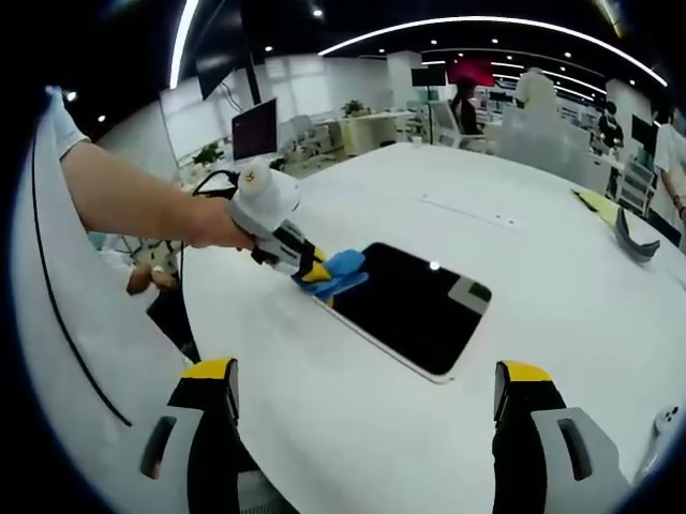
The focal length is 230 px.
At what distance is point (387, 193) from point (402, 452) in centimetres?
56.7

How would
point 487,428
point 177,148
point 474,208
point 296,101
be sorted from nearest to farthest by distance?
point 487,428, point 474,208, point 177,148, point 296,101

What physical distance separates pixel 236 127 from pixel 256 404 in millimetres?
1037

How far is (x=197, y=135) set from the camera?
265.1 centimetres

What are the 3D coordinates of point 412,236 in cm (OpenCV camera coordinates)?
(10.6, -4.9, 41.7)

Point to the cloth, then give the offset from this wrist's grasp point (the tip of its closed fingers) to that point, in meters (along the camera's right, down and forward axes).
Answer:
(341, 268), offset (-0.034, -0.046, 0.211)

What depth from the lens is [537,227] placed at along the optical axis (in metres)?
0.38

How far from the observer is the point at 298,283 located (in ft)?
1.08

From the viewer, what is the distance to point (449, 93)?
293.5cm

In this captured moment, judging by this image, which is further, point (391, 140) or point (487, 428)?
point (391, 140)

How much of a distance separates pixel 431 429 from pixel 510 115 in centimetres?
114.6

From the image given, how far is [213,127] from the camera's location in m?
2.77

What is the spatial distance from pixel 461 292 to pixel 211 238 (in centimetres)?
32.9

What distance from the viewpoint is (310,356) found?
0.26 m

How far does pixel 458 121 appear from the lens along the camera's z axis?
163.8 centimetres

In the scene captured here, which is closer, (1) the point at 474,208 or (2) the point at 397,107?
(1) the point at 474,208

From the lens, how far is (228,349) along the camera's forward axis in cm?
27.8

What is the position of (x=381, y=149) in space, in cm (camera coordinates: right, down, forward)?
(12.3, -55.9, 102.0)

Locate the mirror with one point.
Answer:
[413,300]
